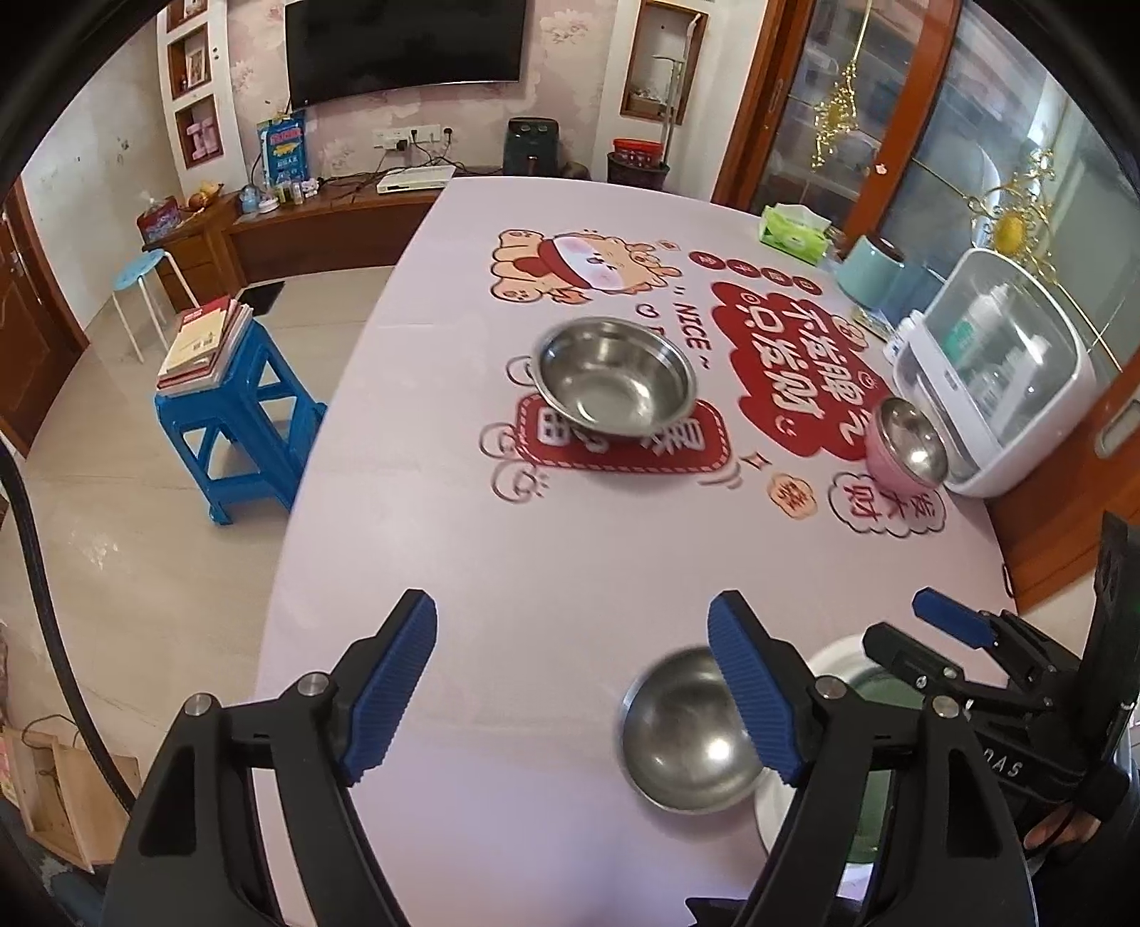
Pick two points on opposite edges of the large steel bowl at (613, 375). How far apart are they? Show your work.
Real size ≈ 15.4 cm
Edge pixels: (531, 355), (695, 398)
Apparent size = √((695 - 531)² + (398 - 355)²) = 170 px
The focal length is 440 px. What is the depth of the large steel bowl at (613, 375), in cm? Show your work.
Depth = focal length · real size / apparent size = 440 · 15.4 / 170 = 39.9 cm
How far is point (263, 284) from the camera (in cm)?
166.1
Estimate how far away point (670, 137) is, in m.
1.446
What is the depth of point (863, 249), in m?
0.594
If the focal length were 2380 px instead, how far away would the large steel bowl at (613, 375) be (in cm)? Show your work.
Depth = focal length · real size / apparent size = 2380 · 15.4 / 170 = 215.6 cm
